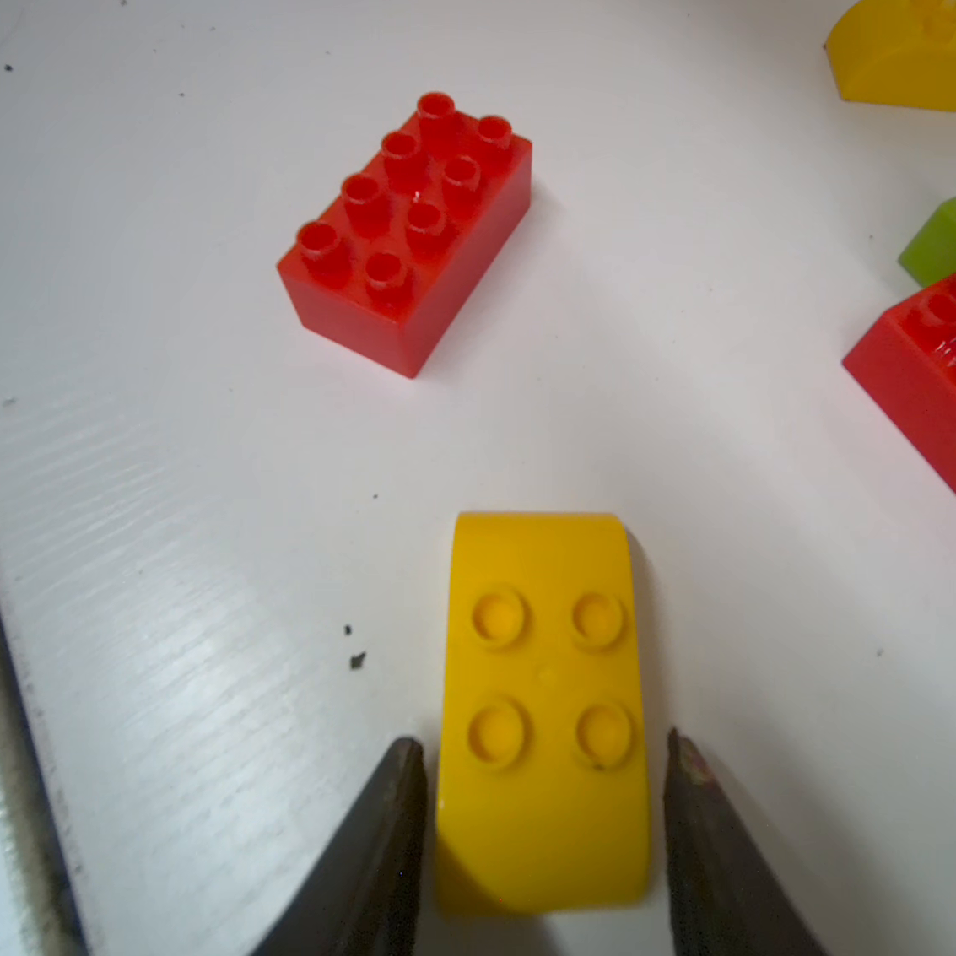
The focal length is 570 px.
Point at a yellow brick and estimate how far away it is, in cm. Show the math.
Position in the image: (544, 659)
Edge pixels: (443, 715), (644, 715)
Span in the image = 644 − 443 = 201 px
Physical span ≈ 3.1 cm
Distance = focal length × physical span / span in the image = 570 × 3.1 / 201 = 8.8 cm
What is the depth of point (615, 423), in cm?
13.5
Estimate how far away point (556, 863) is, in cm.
8.2
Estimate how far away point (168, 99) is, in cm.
17.1
